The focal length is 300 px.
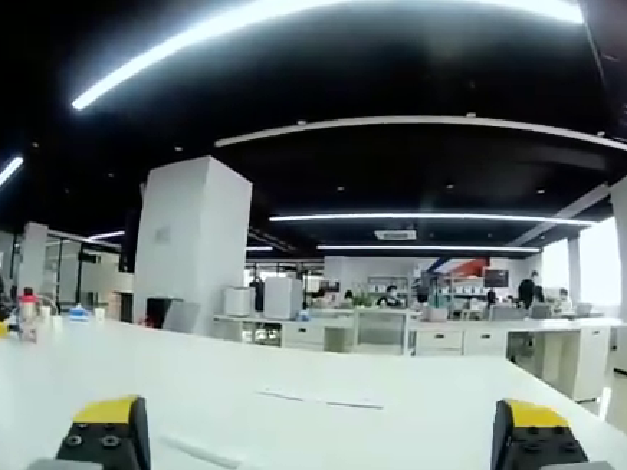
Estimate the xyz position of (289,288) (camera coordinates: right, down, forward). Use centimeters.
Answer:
(-21.8, 48.6, 274.8)

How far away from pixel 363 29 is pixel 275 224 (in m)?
4.18

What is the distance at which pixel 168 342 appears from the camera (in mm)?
1131

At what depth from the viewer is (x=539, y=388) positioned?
1.716 feet

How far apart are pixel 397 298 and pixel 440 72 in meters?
4.05

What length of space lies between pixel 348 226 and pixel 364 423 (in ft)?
16.13

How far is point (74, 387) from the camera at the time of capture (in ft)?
1.40

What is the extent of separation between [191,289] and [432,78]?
3.09 metres

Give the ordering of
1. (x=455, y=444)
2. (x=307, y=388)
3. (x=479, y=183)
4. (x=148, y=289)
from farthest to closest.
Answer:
(x=479, y=183), (x=148, y=289), (x=307, y=388), (x=455, y=444)

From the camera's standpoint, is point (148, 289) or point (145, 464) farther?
point (148, 289)

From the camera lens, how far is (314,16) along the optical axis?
1709 millimetres

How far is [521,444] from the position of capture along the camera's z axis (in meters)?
0.06

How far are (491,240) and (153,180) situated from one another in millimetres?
6087

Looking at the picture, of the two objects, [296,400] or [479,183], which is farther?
[479,183]

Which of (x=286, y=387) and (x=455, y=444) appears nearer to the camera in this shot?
(x=455, y=444)

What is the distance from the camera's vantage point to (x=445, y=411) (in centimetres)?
48.0

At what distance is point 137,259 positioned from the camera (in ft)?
11.20

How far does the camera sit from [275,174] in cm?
422.0

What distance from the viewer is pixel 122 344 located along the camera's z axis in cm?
96.5

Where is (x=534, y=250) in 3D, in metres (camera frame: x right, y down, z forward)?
(4.512, 0.178, 5.029)

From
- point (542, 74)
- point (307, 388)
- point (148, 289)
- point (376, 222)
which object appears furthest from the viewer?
point (376, 222)

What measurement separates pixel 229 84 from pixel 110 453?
2831 mm

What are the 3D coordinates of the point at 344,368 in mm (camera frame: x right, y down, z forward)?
(98, 423, 895)
